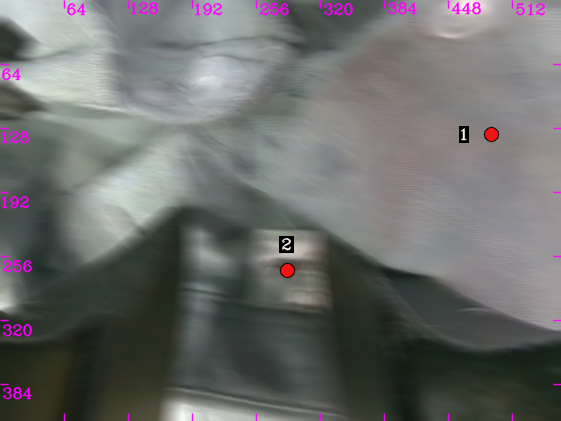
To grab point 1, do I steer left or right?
right
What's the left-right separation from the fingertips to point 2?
right by 10 mm
